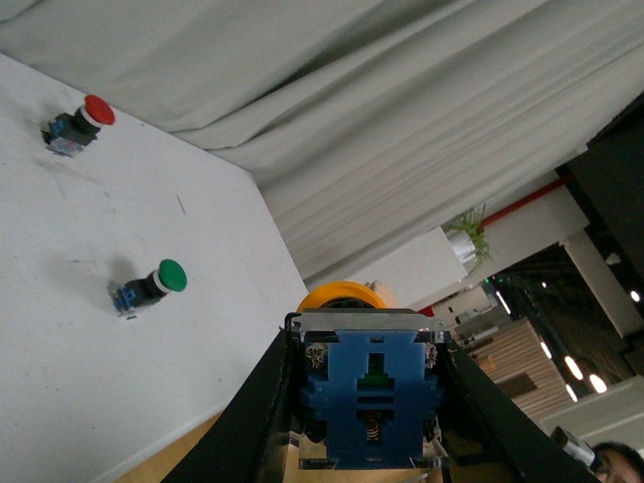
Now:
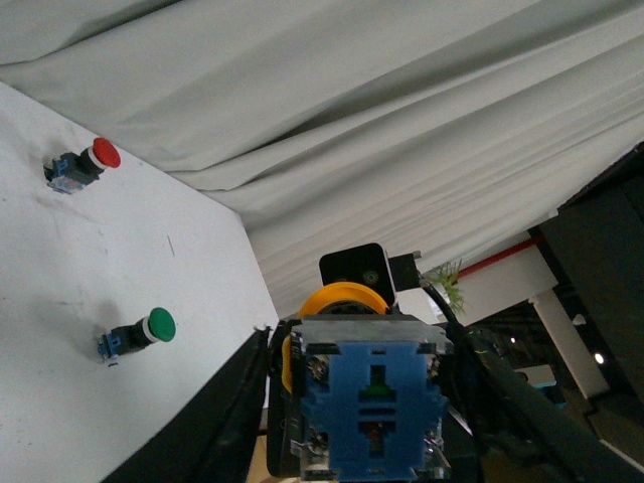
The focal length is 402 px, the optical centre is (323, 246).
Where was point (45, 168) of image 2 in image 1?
[43, 132]
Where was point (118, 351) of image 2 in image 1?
[133, 304]
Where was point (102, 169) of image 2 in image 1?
[98, 128]
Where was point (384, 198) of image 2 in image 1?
[396, 143]
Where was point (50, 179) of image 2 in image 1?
[49, 142]
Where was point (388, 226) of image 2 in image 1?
[404, 174]
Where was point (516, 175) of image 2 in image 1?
[538, 107]
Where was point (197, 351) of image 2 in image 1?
[216, 304]
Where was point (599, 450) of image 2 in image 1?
on the gripper
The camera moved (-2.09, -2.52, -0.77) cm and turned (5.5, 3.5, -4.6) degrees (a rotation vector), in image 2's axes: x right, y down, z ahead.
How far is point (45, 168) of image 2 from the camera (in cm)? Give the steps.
Match in image 1: (43, 132)
Lens distortion: small
Corrected for the turn = (43, 132) rotated by (-5.5, -3.5, 4.6) degrees = (22, 145)
Shift in x = 22 - 45 = -23 px
Pixels from centre = 22 - 323 = -301 px
Depth = (focal length × move right - pixels from centre × move ahead) / shift = (402 × (-2.09) - (-301) × (-0.77)) / (-23) = (-840.18 - 231.77) / (-23) = -1071.95 / (-23) = 46.6 cm
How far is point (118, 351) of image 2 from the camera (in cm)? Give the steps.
Match in image 1: (133, 304)
Lens distortion: small
Corrected for the turn = (133, 304) rotated by (-5.5, -3.5, 4.6) degrees = (93, 329)
Shift in x = 93 - 118 = -25 px
Pixels from centre = 93 - 323 = -230 px
Depth = (focal length × move right - pixels from centre × move ahead) / shift = (402 × (-2.09) - (-230) × (-0.77)) / (-25) = (-840.18 - 177.1) / (-25) = -1017.28 / (-25) = 40.7 cm
